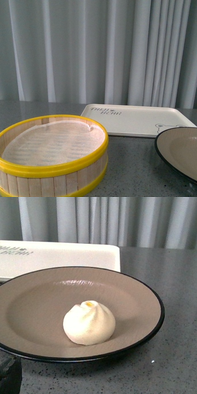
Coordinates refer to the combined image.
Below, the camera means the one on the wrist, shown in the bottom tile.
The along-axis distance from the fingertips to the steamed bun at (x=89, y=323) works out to 0.12 metres.
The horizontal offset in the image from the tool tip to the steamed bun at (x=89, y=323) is 0.01 metres left.
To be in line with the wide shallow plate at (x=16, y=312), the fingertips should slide 0.11 metres left.
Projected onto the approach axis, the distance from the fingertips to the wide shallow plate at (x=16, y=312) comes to 0.19 metres.
